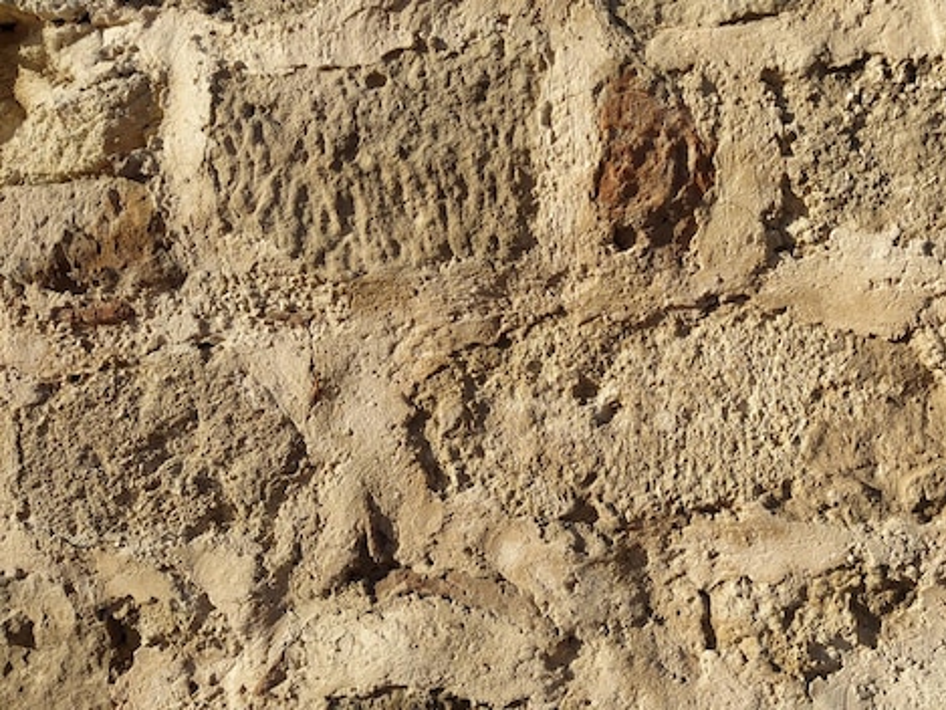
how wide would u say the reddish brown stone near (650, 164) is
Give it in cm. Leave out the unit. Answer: 8.1
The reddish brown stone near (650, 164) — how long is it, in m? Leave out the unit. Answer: 0.126
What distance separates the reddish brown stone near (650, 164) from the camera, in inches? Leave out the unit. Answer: 58.8
